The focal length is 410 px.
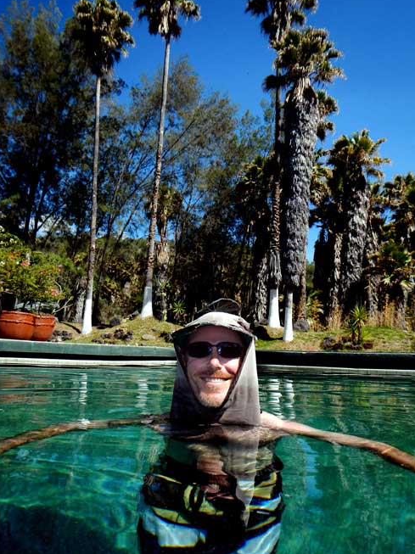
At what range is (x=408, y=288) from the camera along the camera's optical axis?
2036 cm

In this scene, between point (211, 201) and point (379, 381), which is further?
point (211, 201)

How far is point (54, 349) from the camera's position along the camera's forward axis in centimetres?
1000

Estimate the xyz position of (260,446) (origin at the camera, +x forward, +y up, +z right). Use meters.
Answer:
(2.46, -1.01, 0.32)

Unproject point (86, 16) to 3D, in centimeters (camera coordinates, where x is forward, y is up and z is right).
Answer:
(1940, 1218, -563)

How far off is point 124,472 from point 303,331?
1584 centimetres

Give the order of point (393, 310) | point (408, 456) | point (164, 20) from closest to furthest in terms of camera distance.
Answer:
point (408, 456) < point (393, 310) < point (164, 20)

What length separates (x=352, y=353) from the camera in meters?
10.4

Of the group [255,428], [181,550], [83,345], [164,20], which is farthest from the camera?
[164,20]

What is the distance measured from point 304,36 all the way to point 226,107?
11311mm

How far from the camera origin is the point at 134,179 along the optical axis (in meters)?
28.5

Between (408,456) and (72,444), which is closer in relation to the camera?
(408,456)

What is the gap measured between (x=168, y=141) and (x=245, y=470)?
2838 centimetres

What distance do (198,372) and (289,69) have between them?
1924 cm

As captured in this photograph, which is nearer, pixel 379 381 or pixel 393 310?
pixel 379 381

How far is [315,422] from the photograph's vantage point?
12.2ft

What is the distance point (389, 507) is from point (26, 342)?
940 centimetres

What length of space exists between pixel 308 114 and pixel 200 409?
18.0 m

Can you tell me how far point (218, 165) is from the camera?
99.0 ft

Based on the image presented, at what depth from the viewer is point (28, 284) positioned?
13.4 metres

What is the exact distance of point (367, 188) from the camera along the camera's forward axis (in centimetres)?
2342

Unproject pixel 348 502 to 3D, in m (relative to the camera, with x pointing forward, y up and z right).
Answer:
(1.82, -0.99, 0.62)

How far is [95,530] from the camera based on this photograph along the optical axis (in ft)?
5.04
